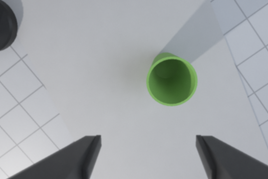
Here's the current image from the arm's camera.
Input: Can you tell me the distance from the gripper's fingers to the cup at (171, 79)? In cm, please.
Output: 30.5
